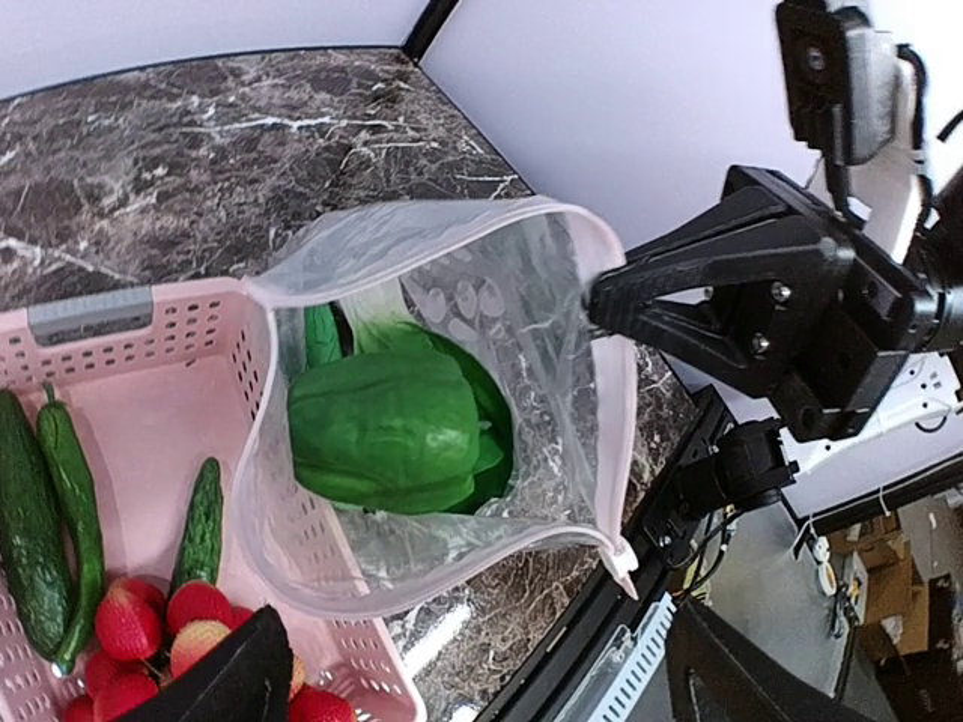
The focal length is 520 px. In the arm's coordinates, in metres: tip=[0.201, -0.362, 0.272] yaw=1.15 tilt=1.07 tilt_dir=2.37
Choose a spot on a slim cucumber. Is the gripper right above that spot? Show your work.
Slim cucumber: at (62, 450)
Where the gripper would land: (260, 632)
Gap right in the picture ≈ -0.144 m
Gap up in the picture ≈ 0.080 m
Picture right, in the arm's axes = (cos(yaw), sin(yaw)) = (cos(1.15), sin(1.15)) = (0.408, 0.913)
Picture up, in the arm's axes = (-sin(yaw), cos(yaw)) = (-0.913, 0.408)
Move = gap right × picture right + gap up × picture up = -0.144 × (0.408, 0.913) + 0.080 × (-0.913, 0.408) = (-0.132, -0.099) m
Goal = tip + move = (0.201, -0.362) + (-0.132, -0.099) = (0.069, -0.461) m
Distance to move = √((-0.132)² + (-0.099)²) = 0.165 m
Lined up (within 0.02 m)? 0.165 ≥ 0.02, so no
